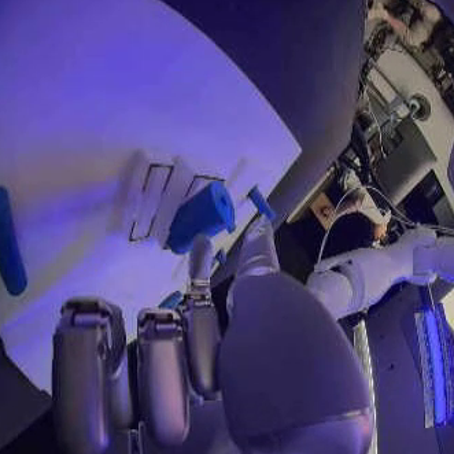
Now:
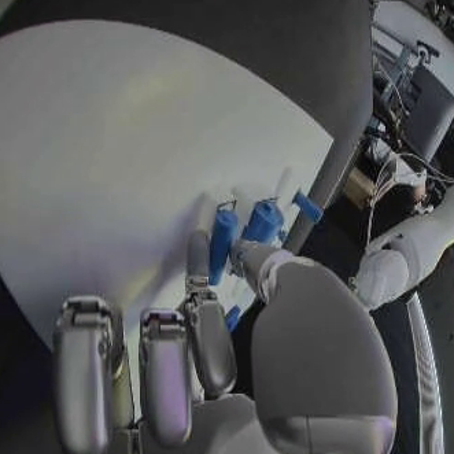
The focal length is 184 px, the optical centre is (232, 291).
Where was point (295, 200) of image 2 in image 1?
[250, 197]
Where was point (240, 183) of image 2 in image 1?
[185, 157]
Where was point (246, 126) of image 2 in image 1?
[197, 99]
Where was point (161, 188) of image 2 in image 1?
[93, 137]
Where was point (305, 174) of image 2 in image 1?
[263, 175]
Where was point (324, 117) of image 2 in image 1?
[293, 122]
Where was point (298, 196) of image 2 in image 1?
[253, 194]
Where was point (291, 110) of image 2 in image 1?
[254, 100]
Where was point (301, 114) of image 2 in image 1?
[265, 108]
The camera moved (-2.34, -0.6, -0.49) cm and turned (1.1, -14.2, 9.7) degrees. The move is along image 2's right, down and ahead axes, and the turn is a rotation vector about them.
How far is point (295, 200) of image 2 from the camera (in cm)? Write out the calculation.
Same point in image 1: (250, 197)
Lens distortion: too large to triangulate
Depth ≈ 23.5 cm
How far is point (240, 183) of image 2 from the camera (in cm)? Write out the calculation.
Same point in image 1: (185, 157)
Lens distortion: too large to triangulate
Depth ≈ 13.6 cm
